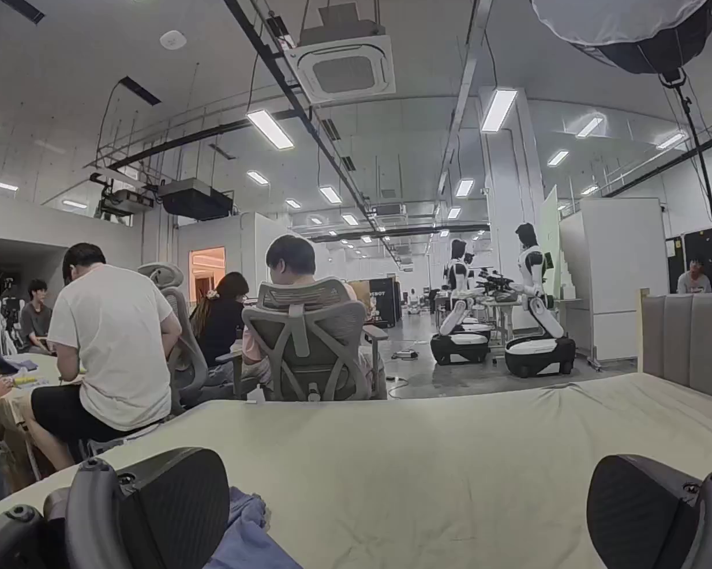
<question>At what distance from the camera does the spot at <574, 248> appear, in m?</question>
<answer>3.143 metres</answer>
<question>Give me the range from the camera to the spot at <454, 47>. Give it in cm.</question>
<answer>446.0 centimetres</answer>
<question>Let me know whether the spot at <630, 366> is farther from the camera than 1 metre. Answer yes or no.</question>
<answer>yes</answer>
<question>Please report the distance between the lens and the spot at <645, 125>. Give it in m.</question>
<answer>5.217 metres</answer>
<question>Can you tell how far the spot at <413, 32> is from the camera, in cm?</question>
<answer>421.3 centimetres</answer>
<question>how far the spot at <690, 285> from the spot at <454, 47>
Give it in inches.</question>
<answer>199.6 inches</answer>
